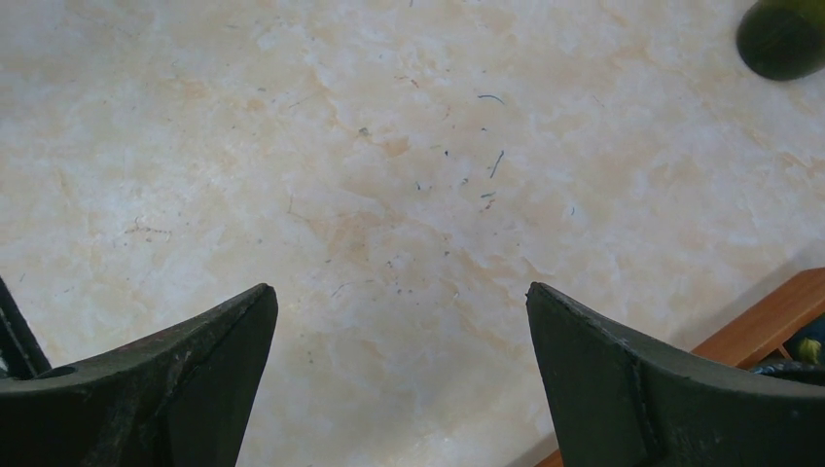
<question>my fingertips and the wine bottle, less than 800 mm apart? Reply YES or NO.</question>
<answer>YES</answer>
